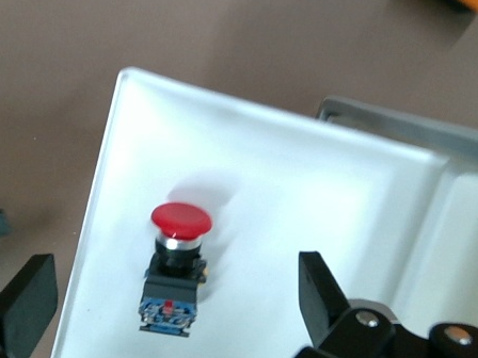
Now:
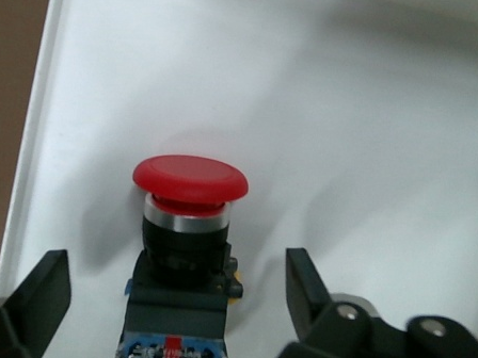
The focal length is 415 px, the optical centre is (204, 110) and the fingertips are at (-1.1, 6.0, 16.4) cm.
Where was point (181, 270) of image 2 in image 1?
[174, 267]
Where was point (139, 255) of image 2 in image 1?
[152, 256]
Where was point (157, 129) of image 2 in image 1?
[168, 184]
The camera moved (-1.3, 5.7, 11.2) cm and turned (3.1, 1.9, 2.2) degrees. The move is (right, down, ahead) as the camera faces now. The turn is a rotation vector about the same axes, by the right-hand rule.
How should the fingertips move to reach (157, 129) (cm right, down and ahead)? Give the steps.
Same point in image 1: (168, 184)
Lens distortion: small
Without the rotation = (168, 184) rotated by (-3.1, -1.9, -2.2) degrees = (157, 209)
Disparity in y = 209 - 129 = 80 px
Pixels from centre = 209 - 110 = 99 px
Depth = (focal length * move down - pixels from centre * move ahead) / disparity = (415 * 5.7 - 99 * 11.2) / 80 = (2365.5 - 1108.8) / 80 = 1256.7 / 80 = 15.7 cm
Right of the camera = (x - centre x) * depth / focal length = (157 - 204) * 15.7 / 415 = -1.8 cm
Down from the camera = (y - centre y) * depth / focal length = (129 - 110) * 15.7 / 415 = 0.7 cm
From the fingertips = (right, down, depth) - fingertips = (-1.8, 0.7, 15.7) - (-1.1, 6.0, 16.4) = (-0.7, -5.3, -0.7) cm
Between the fingers? no
